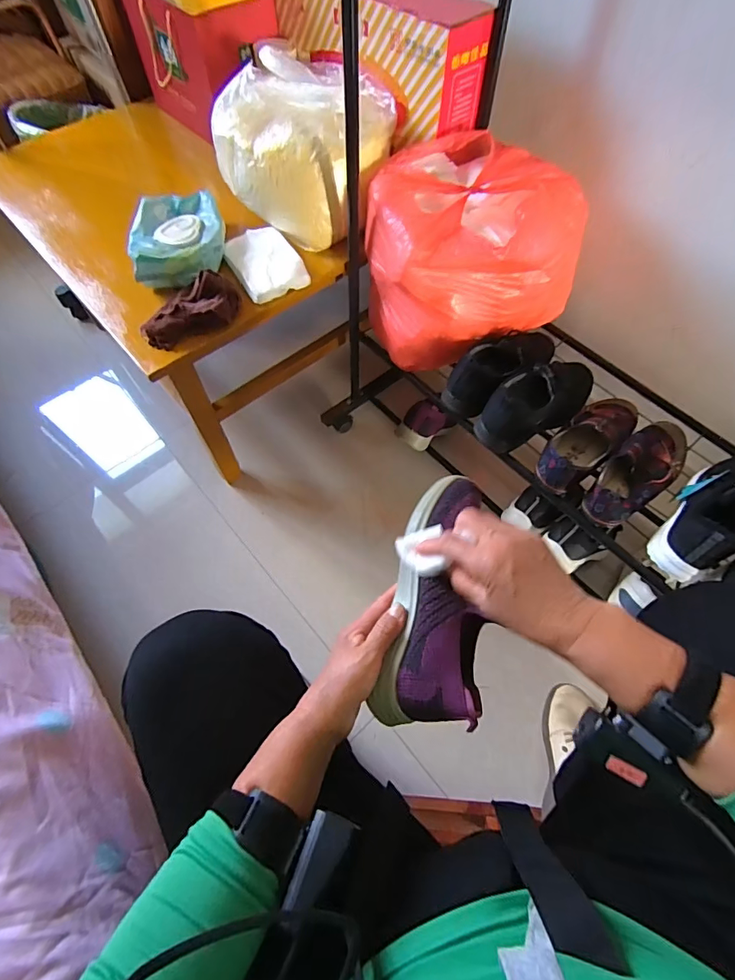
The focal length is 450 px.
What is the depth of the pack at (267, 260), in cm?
75.7
